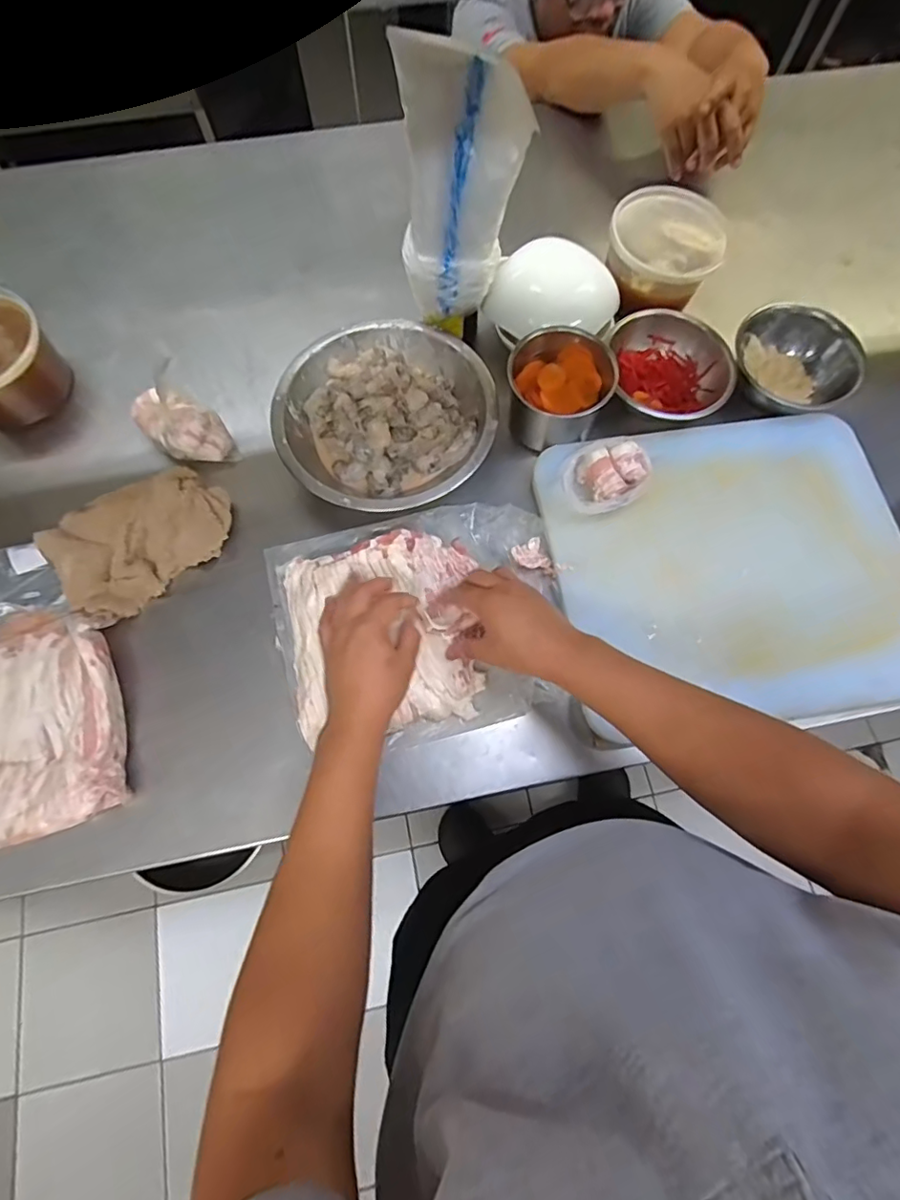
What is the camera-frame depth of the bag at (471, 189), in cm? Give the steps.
Edges: (444, 36), (464, 314)
Actual span parallel to the image plane: about 27.7 cm
Apparent span = sqrt((464 - 444)^2 + (314 - 36)^2) = 279 px
Focal length: about 550 px
Distance = focal length * actual span / apparent span = 550 * 27.7 / 279 = 54.6 cm
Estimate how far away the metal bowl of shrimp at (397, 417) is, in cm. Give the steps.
Edges: (270, 417), (497, 417)
Actual span parallel to the image plane: about 27.2 cm
Apparent span = 497 - 270 = 227 px
Distance = focal length * actual span / apparent span = 550 * 27.2 / 227 = 65.9 cm
